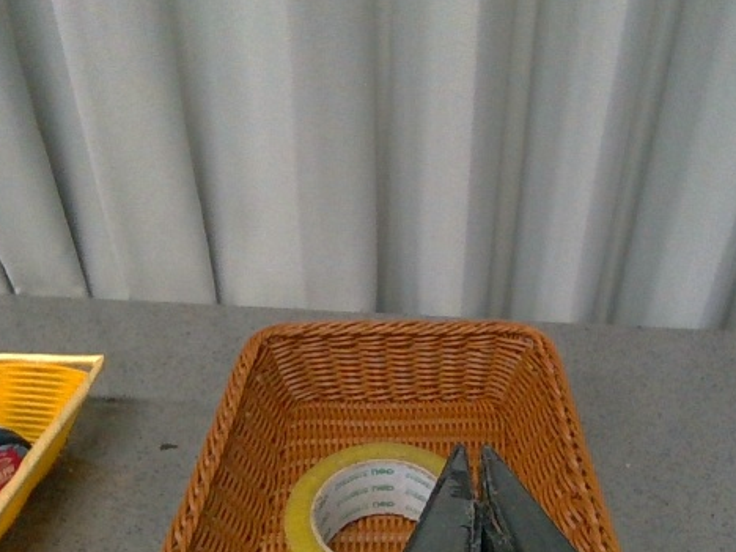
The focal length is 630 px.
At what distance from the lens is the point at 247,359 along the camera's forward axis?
1.570ft

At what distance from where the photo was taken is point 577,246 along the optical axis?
0.601 metres

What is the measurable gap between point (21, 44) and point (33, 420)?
34.2 centimetres

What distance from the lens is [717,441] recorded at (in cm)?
47.3

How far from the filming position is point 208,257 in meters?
0.665

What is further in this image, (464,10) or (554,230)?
(554,230)

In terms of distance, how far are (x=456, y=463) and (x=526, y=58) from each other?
524 millimetres

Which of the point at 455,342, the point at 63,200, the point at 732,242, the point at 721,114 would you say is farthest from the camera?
the point at 63,200

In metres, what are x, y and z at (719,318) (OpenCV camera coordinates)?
(0.368, 0.044, 0.631)

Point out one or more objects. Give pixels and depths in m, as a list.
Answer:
- basket [214, 500]: 0.369 m

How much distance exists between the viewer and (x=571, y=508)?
0.352 metres

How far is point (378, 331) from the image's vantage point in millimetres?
503

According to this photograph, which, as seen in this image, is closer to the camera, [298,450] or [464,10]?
[298,450]

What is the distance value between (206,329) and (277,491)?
25.1 centimetres

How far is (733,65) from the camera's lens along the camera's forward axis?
1.690 ft

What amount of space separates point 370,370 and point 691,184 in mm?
344

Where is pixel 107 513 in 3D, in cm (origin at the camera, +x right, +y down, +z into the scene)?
(-18.1, 16.5, 43.3)

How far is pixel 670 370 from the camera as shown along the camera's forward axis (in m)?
0.559
